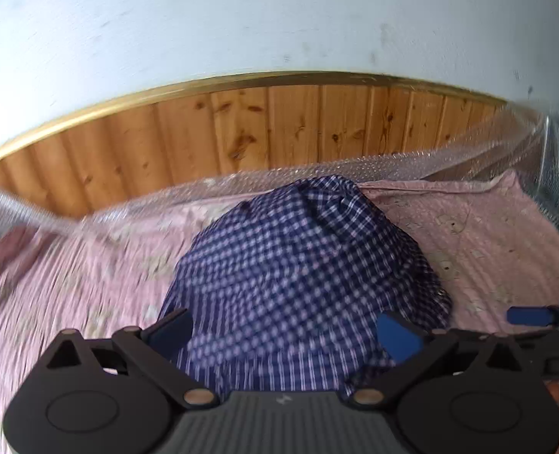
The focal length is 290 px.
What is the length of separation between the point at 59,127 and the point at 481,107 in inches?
32.25

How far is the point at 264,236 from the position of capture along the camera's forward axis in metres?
0.293

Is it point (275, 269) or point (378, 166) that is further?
point (378, 166)

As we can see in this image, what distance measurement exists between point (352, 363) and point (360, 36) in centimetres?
47.4

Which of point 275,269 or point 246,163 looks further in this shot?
point 246,163

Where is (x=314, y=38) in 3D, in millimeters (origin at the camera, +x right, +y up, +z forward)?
(55, 305, 384)

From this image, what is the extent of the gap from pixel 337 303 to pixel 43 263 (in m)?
0.528

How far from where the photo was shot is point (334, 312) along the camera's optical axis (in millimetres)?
247

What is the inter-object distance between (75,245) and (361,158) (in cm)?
56.0

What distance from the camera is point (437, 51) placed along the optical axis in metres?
0.396

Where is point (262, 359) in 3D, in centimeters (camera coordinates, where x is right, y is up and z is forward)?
(-1.7, -12.6, 25.0)

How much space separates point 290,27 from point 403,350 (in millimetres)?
455

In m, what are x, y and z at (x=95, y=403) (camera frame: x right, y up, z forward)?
(-0.043, -0.040, 0.046)

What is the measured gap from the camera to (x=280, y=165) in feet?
1.653

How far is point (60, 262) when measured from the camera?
0.404 metres

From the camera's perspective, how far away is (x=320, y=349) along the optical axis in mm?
241

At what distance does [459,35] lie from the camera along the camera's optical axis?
37.3cm

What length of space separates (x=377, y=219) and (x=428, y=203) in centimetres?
26.2

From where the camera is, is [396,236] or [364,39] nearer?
[396,236]

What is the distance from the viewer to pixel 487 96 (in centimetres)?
44.6

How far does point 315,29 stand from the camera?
1.230ft
